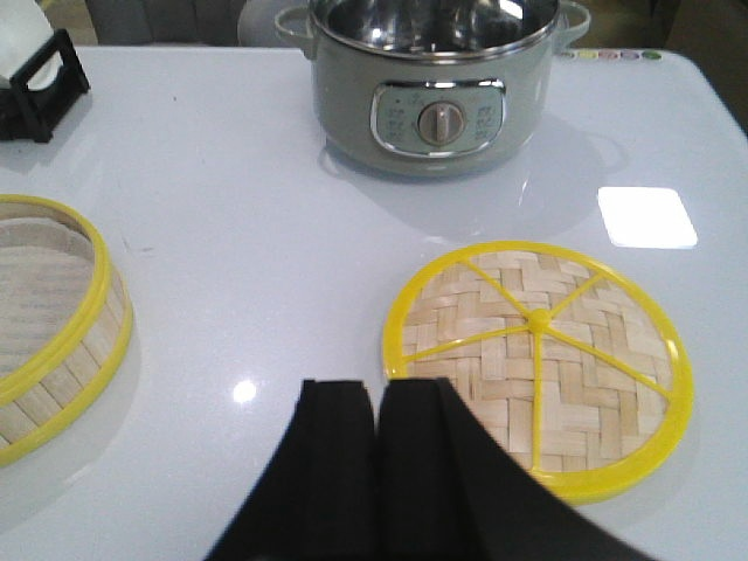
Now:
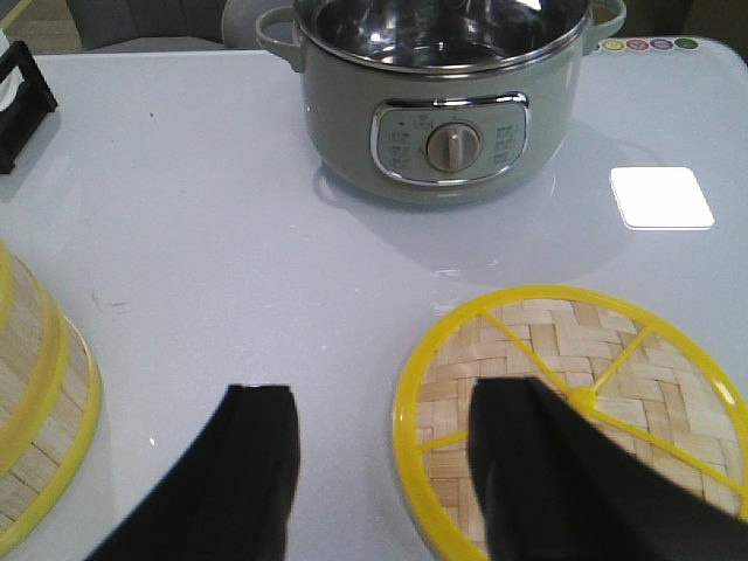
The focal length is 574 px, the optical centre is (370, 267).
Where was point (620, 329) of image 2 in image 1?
[576, 274]
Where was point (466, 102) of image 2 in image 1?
[453, 84]
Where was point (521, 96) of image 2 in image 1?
[499, 82]
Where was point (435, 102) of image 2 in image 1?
[426, 83]
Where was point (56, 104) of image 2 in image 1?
[89, 87]
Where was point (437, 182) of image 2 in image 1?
[427, 154]
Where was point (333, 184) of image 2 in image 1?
[336, 159]
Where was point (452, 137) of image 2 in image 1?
[440, 114]
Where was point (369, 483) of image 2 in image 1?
hidden
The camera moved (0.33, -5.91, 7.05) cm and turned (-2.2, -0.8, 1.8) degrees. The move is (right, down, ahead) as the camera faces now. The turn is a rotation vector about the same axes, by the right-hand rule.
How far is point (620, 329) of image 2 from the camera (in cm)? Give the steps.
In image 1: (576, 274)
Lens distortion: small
Corrected for the turn = (576, 274) rotated by (2.2, 0.8, -1.8) degrees = (585, 245)
Parallax in y = 245 − 329 = -84 px
Pixels from centre = 245 − 267 = -22 px
Depth = (focal length × move down − pixels from centre × move ahead) / parallax = (574 × (-5.91) − (-22) × 7.05) / (-84) = (-3392.34 − (-155.1)) / (-84) = -3237.24 / (-84) = 38.5 cm
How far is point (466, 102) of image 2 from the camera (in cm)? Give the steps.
In image 1: (453, 84)
Lens distortion: small
Corrected for the turn = (453, 84) rotated by (2.2, 0.8, -1.8) degrees = (456, 56)
Parallax in y = 56 − 102 = -46 px
Pixels from centre = 56 − 267 = -211 px
Depth = (focal length × move down − pixels from centre × move ahead) / parallax = (574 × (-5.91) − (-211) × 7.05) / (-46) = (-3392.34 − (-1487.55)) / (-46) = -1904.79 / (-46) = 41.4 cm
